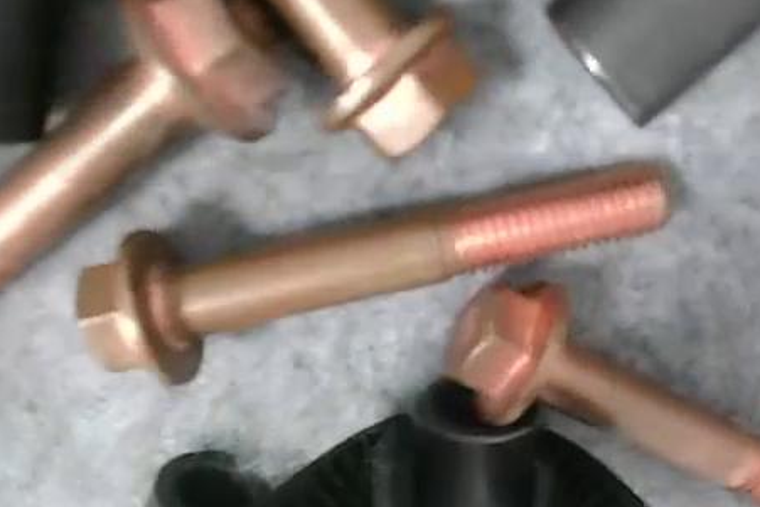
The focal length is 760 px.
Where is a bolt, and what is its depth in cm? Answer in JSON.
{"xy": [147, 309], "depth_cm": 11.0}
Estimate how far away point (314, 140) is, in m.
0.116
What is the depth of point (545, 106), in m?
0.113
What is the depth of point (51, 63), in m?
0.106
